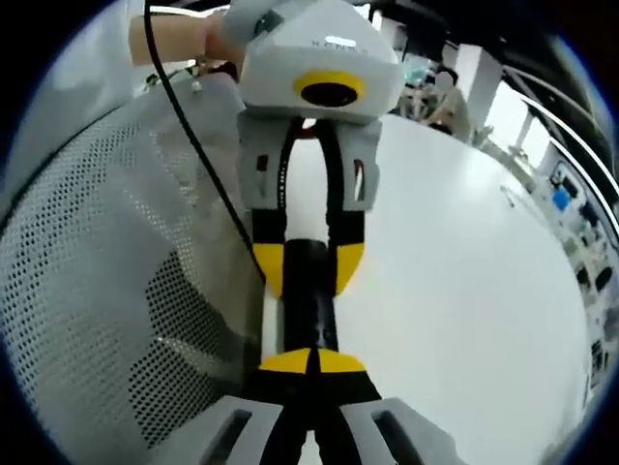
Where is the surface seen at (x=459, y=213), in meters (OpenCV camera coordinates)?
(0.244, -0.059, 0.267)

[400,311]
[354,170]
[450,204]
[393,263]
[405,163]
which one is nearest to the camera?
[354,170]

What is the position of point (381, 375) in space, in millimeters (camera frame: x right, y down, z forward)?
(53, 95, 127)

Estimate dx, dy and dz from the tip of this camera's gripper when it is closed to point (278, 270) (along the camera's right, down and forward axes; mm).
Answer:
(-34, -40, 13)

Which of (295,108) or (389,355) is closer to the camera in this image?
(295,108)

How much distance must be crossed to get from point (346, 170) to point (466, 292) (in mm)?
191

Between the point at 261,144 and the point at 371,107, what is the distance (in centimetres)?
6.7

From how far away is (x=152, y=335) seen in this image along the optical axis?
0.356 feet

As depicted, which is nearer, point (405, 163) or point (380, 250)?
point (380, 250)

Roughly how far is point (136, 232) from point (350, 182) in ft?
0.55

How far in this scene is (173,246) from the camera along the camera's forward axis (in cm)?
15.3

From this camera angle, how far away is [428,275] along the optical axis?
0.612 ft

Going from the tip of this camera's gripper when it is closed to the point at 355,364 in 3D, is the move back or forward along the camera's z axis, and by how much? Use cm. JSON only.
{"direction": "back", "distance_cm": 4.8}

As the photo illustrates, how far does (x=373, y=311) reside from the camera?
15.9 centimetres

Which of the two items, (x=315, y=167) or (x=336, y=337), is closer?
(x=336, y=337)

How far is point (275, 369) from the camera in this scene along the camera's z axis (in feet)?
0.25

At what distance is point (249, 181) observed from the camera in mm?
117

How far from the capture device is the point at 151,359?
99 mm

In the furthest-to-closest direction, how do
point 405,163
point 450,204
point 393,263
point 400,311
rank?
point 405,163 → point 450,204 → point 393,263 → point 400,311

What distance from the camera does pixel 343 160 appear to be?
4.59 inches

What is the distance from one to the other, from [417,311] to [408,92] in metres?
2.34

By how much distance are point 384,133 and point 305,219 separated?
0.40 meters

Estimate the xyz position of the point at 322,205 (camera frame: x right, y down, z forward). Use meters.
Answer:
(0.014, -0.049, 0.228)

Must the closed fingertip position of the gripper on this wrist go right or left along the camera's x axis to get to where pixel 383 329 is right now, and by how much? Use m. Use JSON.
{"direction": "right", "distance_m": 0.048}

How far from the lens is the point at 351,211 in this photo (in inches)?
5.08

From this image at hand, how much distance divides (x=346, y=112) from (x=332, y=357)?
12.6 cm

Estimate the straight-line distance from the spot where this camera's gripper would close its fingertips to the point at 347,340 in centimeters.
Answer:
2.7
